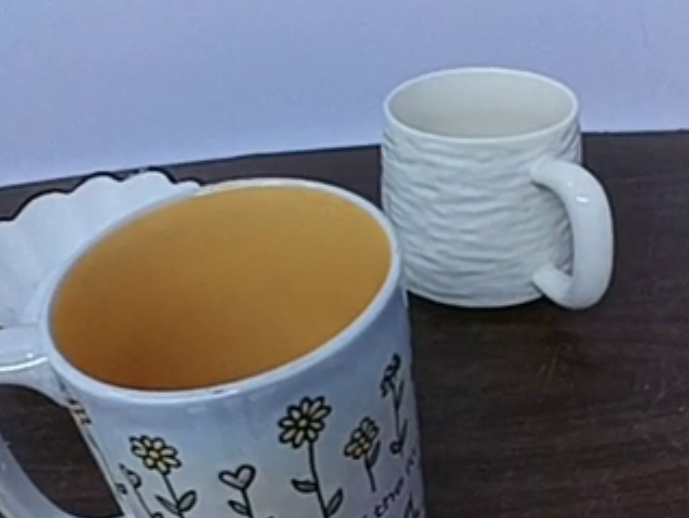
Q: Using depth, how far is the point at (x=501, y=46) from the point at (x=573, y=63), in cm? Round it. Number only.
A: 5
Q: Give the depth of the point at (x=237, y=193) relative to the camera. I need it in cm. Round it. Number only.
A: 20
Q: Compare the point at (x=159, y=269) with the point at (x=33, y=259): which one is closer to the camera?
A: point at (x=159, y=269)
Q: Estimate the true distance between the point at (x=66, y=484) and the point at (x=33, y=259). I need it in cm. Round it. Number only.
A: 15
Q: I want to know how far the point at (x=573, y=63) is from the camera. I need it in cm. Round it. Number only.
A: 49
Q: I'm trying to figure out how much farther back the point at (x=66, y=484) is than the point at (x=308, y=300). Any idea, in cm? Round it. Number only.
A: 7
